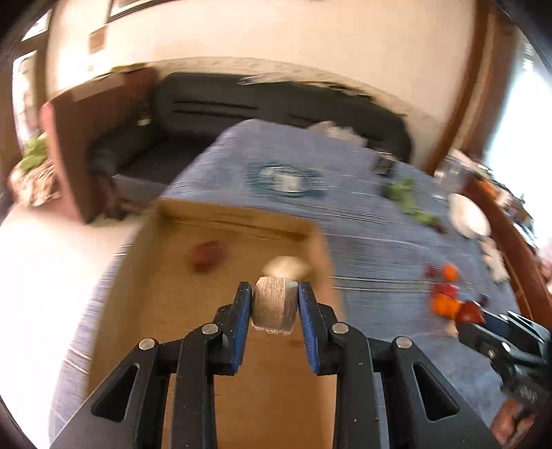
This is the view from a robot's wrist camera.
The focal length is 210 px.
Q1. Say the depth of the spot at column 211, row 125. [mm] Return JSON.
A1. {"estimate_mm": 1205}

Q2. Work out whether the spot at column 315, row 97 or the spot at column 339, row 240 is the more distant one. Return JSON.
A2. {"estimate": "spot at column 315, row 97"}

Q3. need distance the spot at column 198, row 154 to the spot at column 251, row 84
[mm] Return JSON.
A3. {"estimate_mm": 559}

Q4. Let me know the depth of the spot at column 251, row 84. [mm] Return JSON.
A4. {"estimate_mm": 1083}

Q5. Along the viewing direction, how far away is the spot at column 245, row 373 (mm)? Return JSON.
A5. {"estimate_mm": 155}

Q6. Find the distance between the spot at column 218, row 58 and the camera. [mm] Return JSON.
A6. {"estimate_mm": 1123}

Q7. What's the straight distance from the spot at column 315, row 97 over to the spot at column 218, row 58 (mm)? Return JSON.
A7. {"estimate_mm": 798}

